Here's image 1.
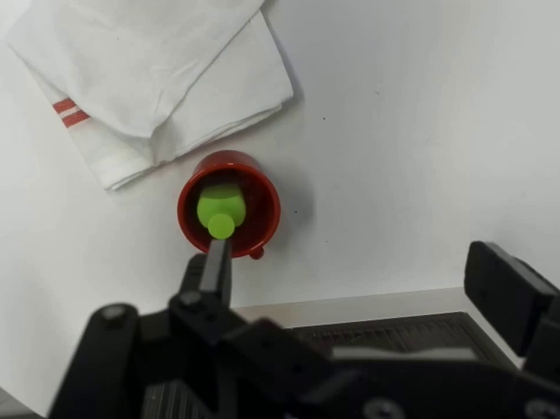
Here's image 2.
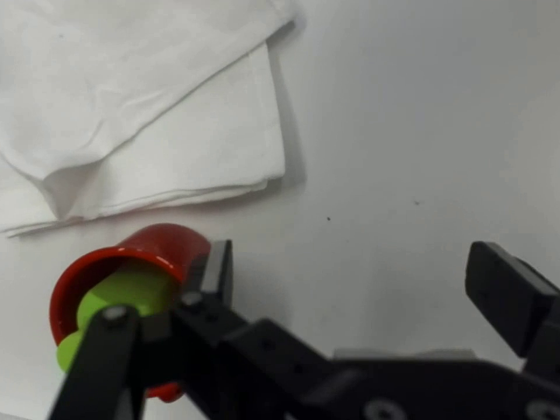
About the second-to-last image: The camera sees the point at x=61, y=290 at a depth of four hundred seventy-five millimetres.
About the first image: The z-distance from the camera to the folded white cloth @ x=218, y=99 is four hundred eleven millimetres.
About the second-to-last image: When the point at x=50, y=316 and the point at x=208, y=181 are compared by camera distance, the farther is the point at x=50, y=316.
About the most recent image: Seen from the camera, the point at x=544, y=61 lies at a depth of two hundred sixty-seven millimetres.
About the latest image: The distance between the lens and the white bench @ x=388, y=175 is two hundred eighty-seven millimetres.
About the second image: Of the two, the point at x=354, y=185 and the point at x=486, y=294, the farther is the point at x=354, y=185.
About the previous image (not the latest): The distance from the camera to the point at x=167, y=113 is four hundred six millimetres.
